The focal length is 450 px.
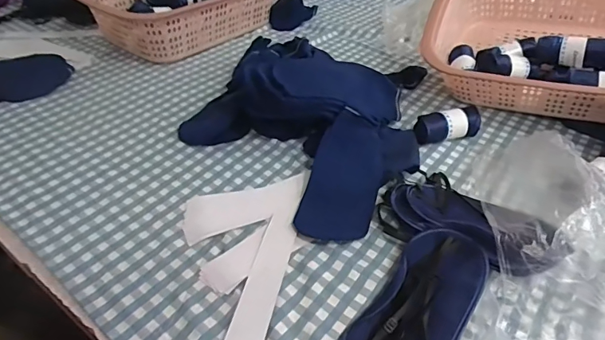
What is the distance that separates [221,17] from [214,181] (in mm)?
405

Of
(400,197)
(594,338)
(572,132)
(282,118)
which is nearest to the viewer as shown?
(594,338)

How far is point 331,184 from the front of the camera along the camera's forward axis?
0.55 metres

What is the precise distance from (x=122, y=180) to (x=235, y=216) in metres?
0.17

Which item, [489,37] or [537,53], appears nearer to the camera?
[537,53]

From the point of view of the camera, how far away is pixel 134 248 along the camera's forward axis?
50.2cm

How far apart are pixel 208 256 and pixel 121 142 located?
257 millimetres

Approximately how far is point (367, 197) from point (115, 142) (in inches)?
14.32

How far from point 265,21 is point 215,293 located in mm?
664

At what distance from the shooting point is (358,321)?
1.372 ft

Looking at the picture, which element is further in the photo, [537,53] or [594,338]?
[537,53]

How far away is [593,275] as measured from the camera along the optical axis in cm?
41.6

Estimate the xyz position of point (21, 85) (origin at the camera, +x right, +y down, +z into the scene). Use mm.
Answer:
(-441, -136, 744)

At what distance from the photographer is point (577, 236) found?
0.42 m

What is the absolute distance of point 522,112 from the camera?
686 mm

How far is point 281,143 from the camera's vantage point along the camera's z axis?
2.100ft

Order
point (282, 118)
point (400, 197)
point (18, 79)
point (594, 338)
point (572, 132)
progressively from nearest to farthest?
point (594, 338) < point (400, 197) < point (282, 118) < point (572, 132) < point (18, 79)

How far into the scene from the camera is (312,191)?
0.55 metres

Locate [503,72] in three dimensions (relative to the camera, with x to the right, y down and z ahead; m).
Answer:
(0.310, -0.151, 0.657)

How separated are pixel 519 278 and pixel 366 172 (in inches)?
8.18

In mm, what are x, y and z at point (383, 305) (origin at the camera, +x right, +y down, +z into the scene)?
(77, 126, 423)

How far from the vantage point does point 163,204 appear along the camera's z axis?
21.73 inches
